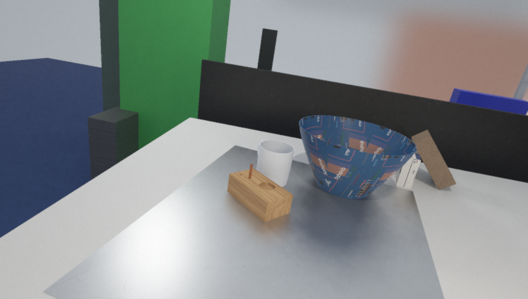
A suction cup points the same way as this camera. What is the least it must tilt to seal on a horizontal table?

about 69 degrees

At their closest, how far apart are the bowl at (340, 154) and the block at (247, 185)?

about 10 cm

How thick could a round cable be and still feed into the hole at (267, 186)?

about 3 cm

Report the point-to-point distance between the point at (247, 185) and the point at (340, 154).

about 17 cm

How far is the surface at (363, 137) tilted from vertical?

about 24 degrees

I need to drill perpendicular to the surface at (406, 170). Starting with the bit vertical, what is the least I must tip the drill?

about 90 degrees

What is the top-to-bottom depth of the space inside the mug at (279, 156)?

about 7 cm

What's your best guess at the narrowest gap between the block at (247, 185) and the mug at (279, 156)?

about 2 cm

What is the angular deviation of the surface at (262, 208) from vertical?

about 0 degrees

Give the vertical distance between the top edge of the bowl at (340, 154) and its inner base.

about 11 cm

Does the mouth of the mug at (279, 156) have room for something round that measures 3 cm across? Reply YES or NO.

YES

